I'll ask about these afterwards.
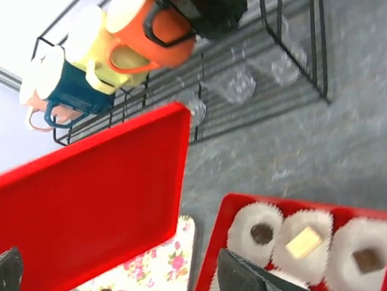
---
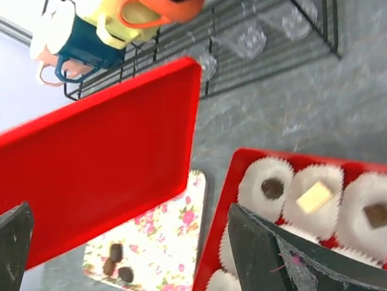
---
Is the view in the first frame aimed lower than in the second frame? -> no
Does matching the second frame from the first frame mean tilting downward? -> yes
